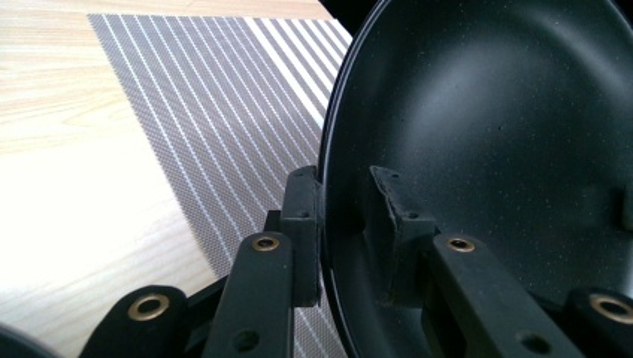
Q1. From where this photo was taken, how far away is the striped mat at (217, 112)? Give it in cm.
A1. Approximately 27.3 centimetres.

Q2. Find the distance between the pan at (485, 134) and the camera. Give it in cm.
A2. Approximately 15.8 centimetres.

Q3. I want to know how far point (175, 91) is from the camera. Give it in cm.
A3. Approximately 26.6 centimetres.

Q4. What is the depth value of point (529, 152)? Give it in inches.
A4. Approximately 6.4 inches.

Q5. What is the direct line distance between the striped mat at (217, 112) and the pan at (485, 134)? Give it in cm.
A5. Approximately 20.5 centimetres.

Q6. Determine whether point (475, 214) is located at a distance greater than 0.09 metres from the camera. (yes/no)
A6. Yes.

